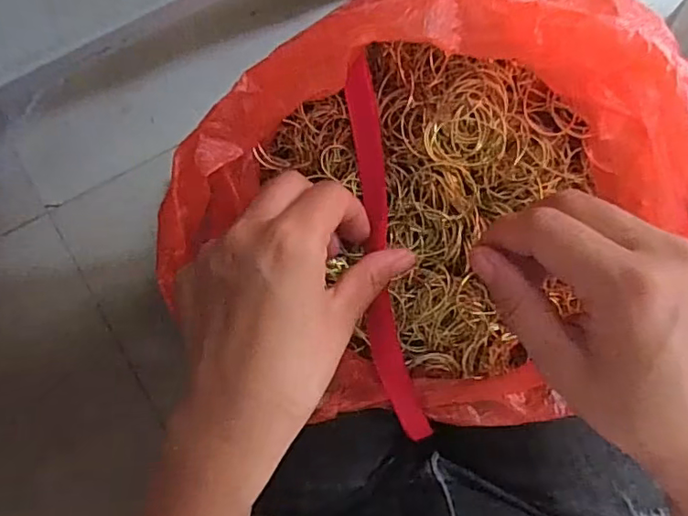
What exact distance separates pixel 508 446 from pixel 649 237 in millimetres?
212

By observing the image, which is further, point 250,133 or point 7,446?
point 7,446

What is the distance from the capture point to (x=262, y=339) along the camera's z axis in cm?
21.6

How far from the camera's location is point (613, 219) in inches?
8.27

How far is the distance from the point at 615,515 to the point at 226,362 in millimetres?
279

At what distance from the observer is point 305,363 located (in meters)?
0.223

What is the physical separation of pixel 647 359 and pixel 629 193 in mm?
113

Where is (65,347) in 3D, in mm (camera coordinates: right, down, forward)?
(-400, 128, 807)

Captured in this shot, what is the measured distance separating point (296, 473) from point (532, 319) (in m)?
0.204

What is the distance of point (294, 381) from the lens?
0.220 meters

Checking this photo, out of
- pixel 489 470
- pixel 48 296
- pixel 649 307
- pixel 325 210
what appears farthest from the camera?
pixel 48 296

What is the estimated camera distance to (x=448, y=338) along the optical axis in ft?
0.960

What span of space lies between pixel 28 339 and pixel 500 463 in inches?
27.54

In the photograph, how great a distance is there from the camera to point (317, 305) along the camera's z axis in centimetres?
22.6

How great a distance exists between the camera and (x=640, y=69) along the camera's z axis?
217mm

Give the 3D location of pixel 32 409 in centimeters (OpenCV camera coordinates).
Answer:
(-45.2, 22.0, 81.5)

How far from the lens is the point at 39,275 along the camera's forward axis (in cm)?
77.2

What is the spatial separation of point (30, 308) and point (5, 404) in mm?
150

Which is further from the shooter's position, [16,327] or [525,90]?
[16,327]

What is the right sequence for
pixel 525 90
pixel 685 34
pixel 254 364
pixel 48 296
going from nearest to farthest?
pixel 254 364, pixel 525 90, pixel 685 34, pixel 48 296

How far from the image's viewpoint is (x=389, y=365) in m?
0.294

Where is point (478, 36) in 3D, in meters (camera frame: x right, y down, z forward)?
(0.054, -0.088, 0.224)

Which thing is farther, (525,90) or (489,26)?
(525,90)
